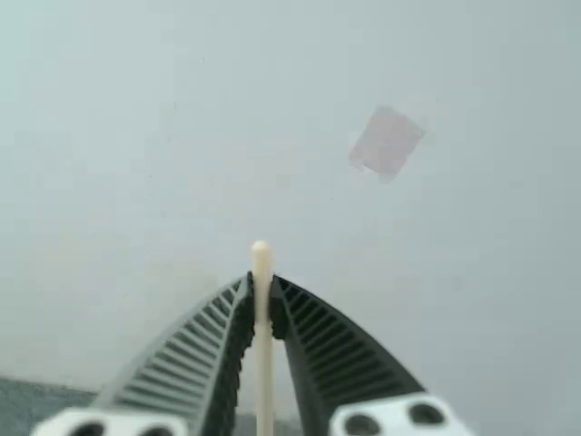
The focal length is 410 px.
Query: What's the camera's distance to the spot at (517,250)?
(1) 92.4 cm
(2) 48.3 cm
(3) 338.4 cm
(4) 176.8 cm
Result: (2) 48.3 cm
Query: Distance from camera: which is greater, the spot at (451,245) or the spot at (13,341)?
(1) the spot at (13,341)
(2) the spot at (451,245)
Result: (2) the spot at (451,245)
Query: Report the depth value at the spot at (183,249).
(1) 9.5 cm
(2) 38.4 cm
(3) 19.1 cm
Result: (2) 38.4 cm
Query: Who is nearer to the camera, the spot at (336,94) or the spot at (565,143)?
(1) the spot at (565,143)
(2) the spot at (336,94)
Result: (2) the spot at (336,94)
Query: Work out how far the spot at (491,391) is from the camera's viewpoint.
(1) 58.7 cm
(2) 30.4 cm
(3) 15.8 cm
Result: (1) 58.7 cm
